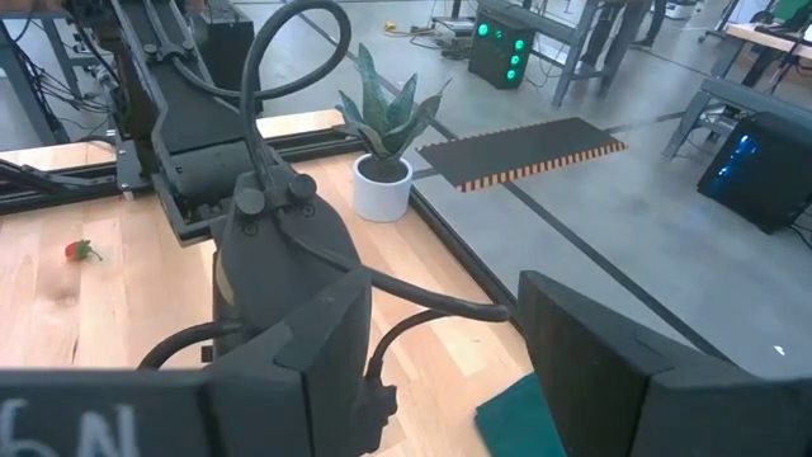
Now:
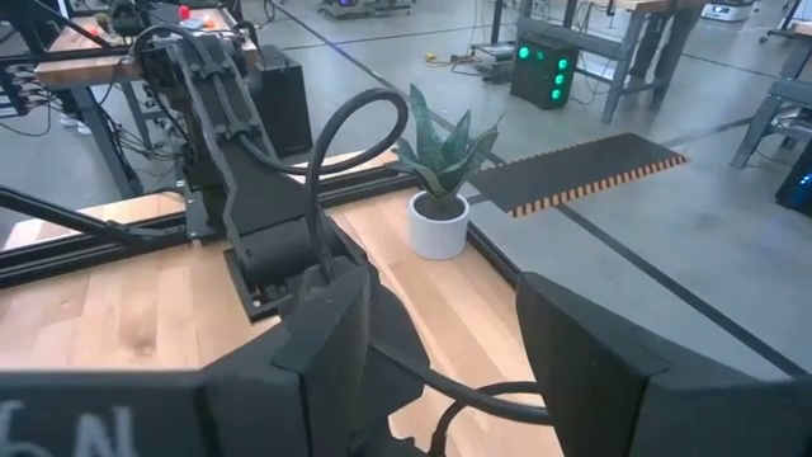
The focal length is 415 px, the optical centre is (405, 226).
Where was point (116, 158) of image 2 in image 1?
[36, 104]
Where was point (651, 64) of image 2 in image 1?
[601, 52]
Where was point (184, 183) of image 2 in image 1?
[115, 132]
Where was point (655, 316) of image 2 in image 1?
[585, 290]
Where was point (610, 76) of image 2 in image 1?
[563, 61]
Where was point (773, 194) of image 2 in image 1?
[695, 183]
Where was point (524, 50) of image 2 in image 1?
[483, 27]
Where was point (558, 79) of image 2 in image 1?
[514, 59]
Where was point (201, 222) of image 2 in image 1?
[133, 174]
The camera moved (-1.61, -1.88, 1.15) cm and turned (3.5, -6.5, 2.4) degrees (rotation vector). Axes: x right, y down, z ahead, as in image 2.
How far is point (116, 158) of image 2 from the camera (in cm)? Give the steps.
Match in image 1: (36, 104)
Lens distortion: small
Without the rotation = (36, 104) rotated by (-3.5, 6.5, -2.4) degrees = (113, 153)
Shift in y = 153 − 158 = -5 px, too small to triangulate
Depth ≈ 172.5 cm
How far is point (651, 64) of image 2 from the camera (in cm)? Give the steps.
Match in image 1: (601, 52)
Lens distortion: small
Without the rotation = (601, 52) rotated by (-3.5, 6.5, -2.4) degrees = (649, 62)
Shift in x = 649 − 651 = -2 px, too small to triangulate
Depth ≈ 350.3 cm
